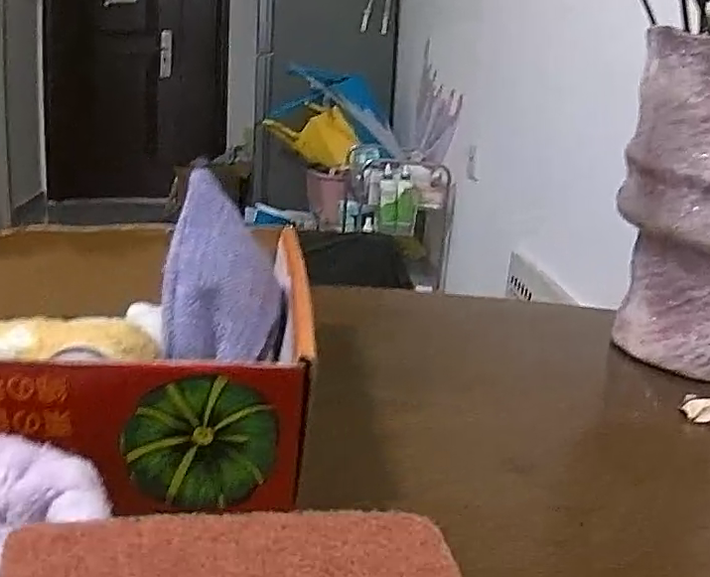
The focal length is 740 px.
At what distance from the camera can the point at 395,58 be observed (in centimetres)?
294.5

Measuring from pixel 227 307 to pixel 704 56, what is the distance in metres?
0.353

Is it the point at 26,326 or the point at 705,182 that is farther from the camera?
the point at 705,182

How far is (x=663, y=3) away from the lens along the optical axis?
36.62 inches

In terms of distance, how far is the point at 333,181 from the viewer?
263.5 centimetres

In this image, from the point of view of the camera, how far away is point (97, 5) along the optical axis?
428.7 cm

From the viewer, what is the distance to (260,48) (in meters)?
2.877

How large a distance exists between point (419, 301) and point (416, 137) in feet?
6.548

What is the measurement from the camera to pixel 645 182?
1.615 ft

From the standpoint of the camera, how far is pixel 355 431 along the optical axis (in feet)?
1.196

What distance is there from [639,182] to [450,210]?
60.59 inches

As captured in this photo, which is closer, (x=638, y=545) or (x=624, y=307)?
(x=638, y=545)

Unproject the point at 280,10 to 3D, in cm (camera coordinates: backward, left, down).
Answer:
(-282.1, 25.9, -112.8)

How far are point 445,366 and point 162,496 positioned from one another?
0.769 feet

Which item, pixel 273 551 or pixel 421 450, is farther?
pixel 421 450

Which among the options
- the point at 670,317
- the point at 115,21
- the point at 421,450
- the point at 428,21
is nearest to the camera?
the point at 421,450

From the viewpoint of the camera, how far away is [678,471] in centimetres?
36.2

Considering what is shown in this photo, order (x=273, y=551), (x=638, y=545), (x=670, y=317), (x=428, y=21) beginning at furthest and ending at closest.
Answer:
1. (x=428, y=21)
2. (x=670, y=317)
3. (x=638, y=545)
4. (x=273, y=551)

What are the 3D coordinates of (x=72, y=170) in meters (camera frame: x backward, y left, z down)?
(-4.584, 1.801, -0.833)

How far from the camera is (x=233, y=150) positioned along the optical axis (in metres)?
4.671

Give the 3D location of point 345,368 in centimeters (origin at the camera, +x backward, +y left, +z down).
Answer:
(-43.9, 0.6, 4.8)

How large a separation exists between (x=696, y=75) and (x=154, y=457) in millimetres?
410

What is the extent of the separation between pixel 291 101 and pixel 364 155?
73.7 centimetres
